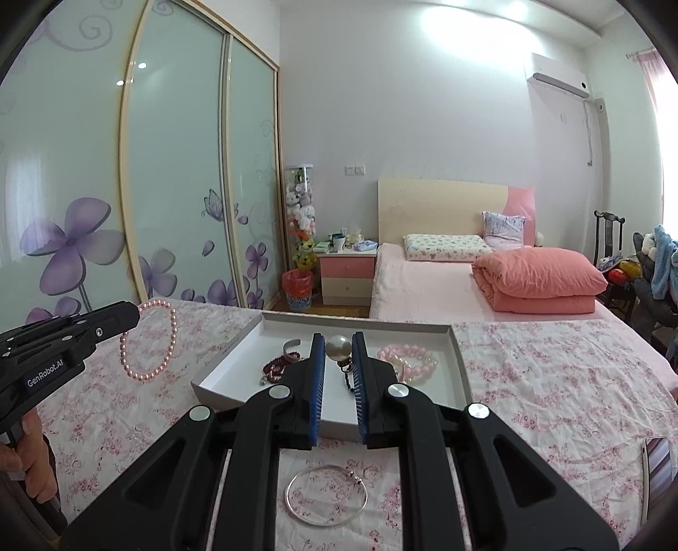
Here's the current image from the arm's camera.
What's the camera depth reading for pixel <320, 296>? Measure in feet. Answer in JSON.
Answer: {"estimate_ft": 7.5}
So which is further, the gray tray located at <460, 365> or the large white pearl bead located at <338, 348>? Answer in JSON.
Answer: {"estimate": "gray tray"}
Can you tell how much farther the camera is from pixel <468, 205> than from pixel <208, 385>? Measure in feet. Answer in JSON.
Answer: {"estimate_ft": 5.6}
Quick one: depth of pixel <408, 167>? Measure in feet. Answer in JSON.
Answer: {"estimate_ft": 6.8}
Check whether pixel <551, 226> lies at a greater depth than pixel <518, 383>. Answer in JSON.
Answer: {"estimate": true}
